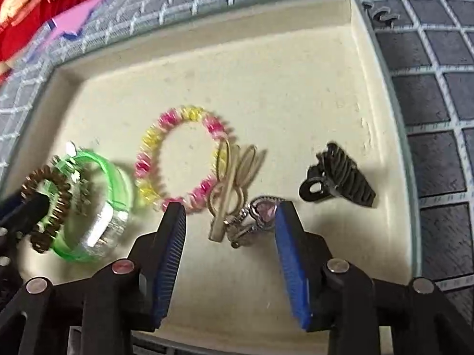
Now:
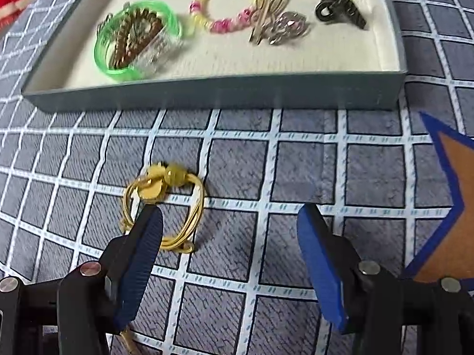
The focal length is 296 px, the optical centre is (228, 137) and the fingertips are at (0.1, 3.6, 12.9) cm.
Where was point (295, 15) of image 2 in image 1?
[270, 199]
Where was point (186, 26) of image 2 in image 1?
[137, 190]
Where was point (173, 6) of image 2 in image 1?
[122, 149]
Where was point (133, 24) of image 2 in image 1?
[75, 184]
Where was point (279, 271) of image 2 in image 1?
out of view
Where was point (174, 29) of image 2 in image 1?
[120, 197]
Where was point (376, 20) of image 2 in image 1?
[389, 183]
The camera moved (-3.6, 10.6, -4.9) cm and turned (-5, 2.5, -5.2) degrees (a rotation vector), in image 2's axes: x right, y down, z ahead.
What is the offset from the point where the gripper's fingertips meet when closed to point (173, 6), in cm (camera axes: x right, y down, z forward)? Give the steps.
Same point in image 1: (122, 149)
Lens distortion: too large to triangulate
Depth ≈ 25.4 cm
Right of the camera ≈ -5.1 cm
Down from the camera ≈ -12.2 cm
From the fingertips = (right, down, depth) − fingertips = (-5.1, -12.2, 25.4) − (0.1, 3.6, 12.9) = (-5.2, -15.8, 12.5) cm
Between the fingers? no
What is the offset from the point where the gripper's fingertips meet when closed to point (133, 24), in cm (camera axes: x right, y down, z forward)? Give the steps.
Same point in image 1: (75, 184)
Lens distortion: too large to triangulate
Depth ≈ 23.2 cm
Right of the camera ≈ -8.2 cm
Down from the camera ≈ -9.7 cm
From the fingertips = (right, down, depth) − fingertips = (-8.2, -9.7, 23.2) − (0.1, 3.6, 12.9) = (-8.3, -13.3, 10.3) cm
Between the fingers? no
